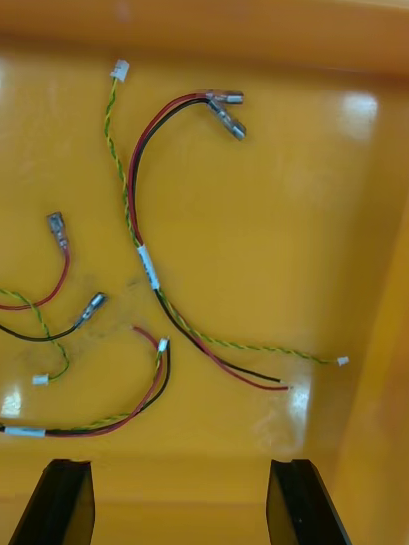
(1) Are the camera and pixel (244, 351) less than 0.4 m apart? Return a boolean.
Solution: True
(2) Are the camera and pixel (303, 298) less than 0.52 m apart? Return a boolean.
Solution: True
(3) Are the camera and pixel (72, 110) less than 0.33 m apart? Return a boolean.
Solution: True
(4) Are the camera and pixel (12, 478) less than 0.47 m apart? Return a boolean.
Solution: True
